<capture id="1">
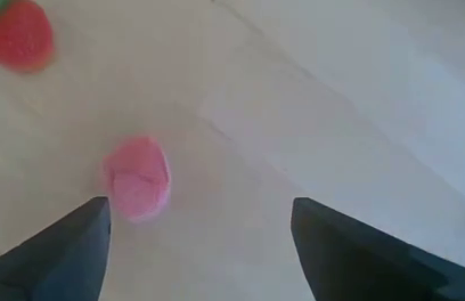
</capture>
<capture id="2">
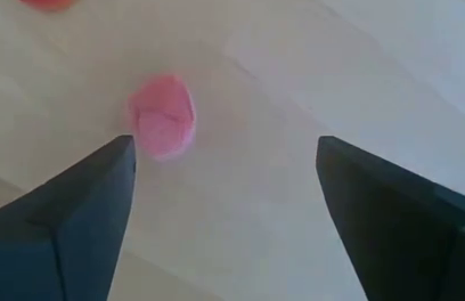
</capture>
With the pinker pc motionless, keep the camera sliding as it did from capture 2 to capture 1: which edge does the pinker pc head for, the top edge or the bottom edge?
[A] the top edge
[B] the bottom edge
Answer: [B] the bottom edge
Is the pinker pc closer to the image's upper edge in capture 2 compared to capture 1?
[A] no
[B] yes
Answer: [B] yes
